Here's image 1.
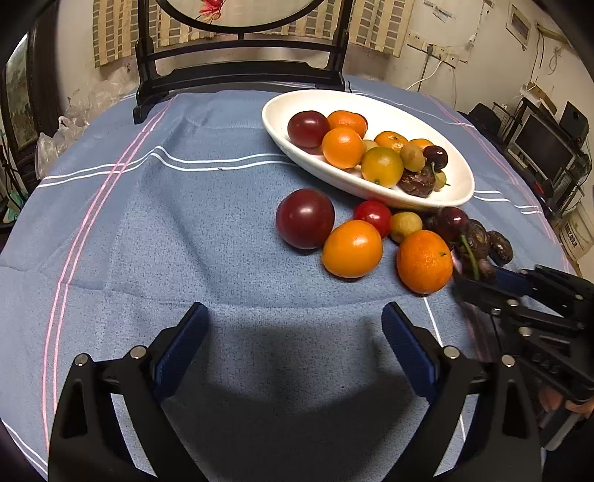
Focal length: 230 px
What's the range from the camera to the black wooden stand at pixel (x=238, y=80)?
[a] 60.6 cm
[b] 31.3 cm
b
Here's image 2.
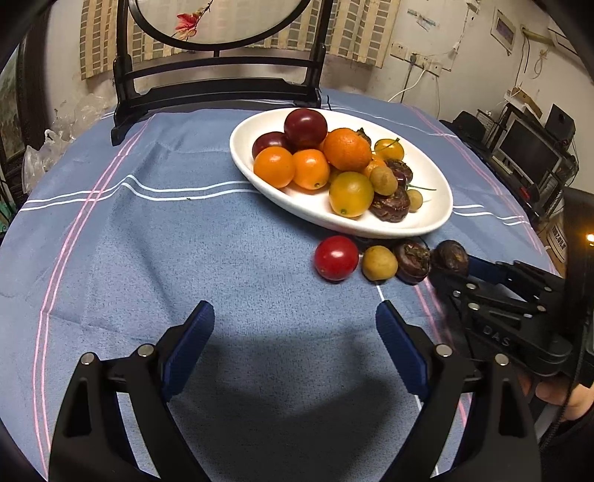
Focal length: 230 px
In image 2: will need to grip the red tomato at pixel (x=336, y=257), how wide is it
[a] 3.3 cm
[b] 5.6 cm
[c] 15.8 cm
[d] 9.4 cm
a
